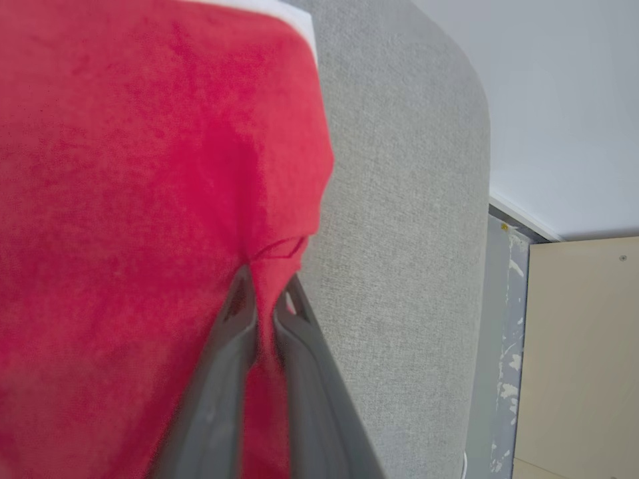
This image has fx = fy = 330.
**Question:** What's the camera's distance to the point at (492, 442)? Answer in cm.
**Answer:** About 86.8cm

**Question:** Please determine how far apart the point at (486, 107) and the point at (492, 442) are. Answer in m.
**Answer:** About 0.900m

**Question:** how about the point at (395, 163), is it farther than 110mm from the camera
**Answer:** Yes

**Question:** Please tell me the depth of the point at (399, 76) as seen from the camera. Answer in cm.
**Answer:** About 23.9cm

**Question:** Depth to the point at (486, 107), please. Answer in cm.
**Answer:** About 34.2cm

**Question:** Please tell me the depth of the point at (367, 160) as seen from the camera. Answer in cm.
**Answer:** About 20.5cm

